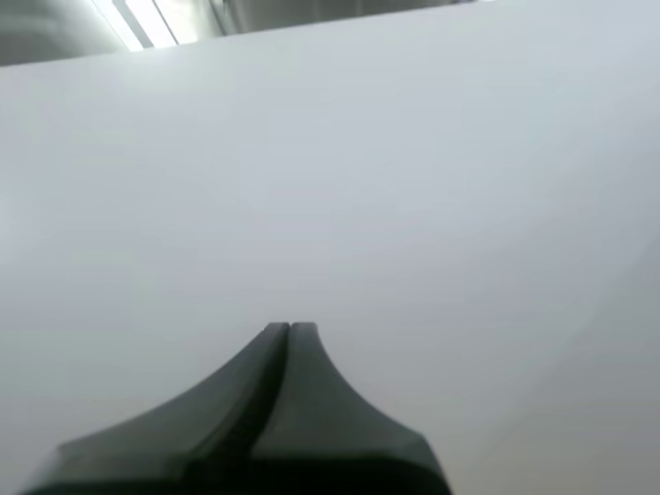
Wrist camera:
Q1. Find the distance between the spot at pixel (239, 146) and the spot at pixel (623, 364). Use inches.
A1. The spot at pixel (239, 146) and the spot at pixel (623, 364) are 21.8 in apart.

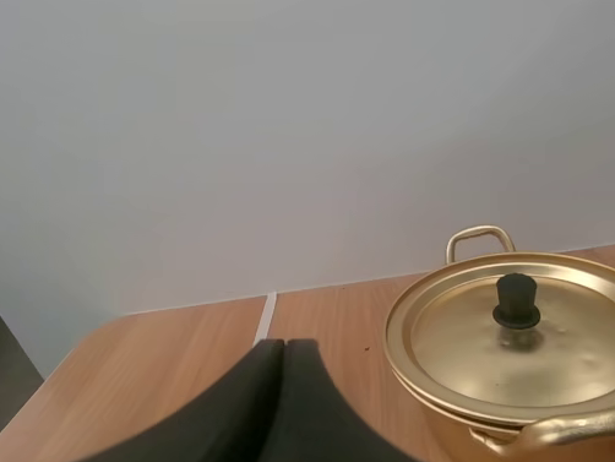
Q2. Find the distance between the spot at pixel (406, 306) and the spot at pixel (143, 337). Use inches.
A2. The spot at pixel (406, 306) and the spot at pixel (143, 337) are 12.5 in apart.

